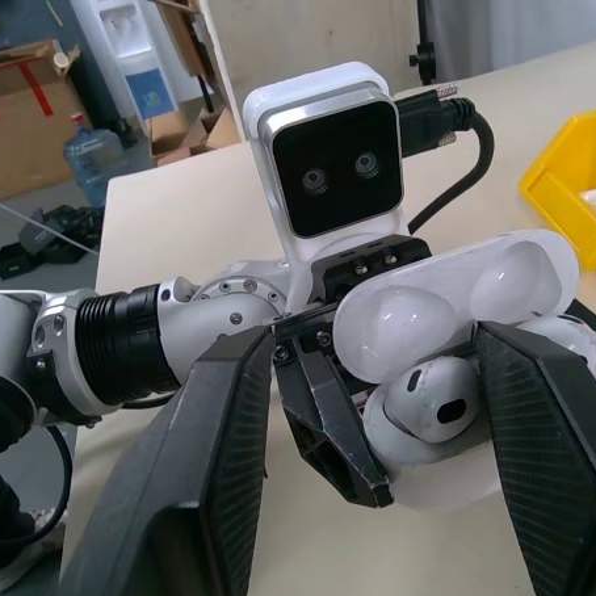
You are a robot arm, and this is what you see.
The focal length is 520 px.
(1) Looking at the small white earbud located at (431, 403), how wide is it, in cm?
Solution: 1.8 centimeters
